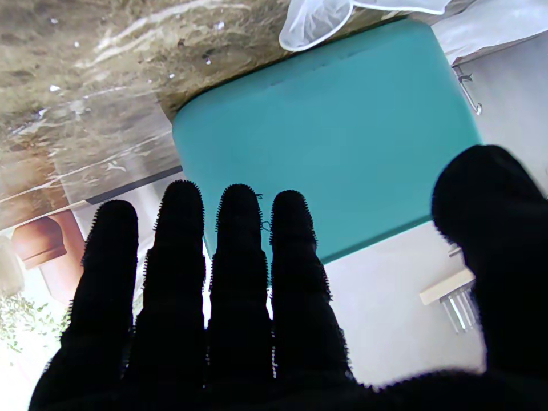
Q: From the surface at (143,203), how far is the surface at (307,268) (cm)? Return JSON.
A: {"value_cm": 50.9}
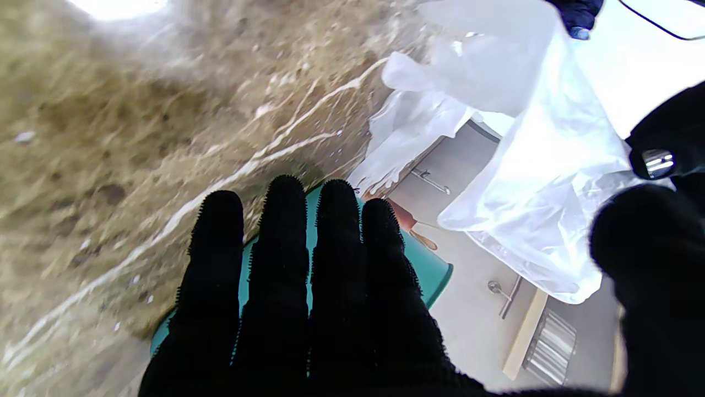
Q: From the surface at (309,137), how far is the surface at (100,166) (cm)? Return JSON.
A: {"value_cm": 13.2}
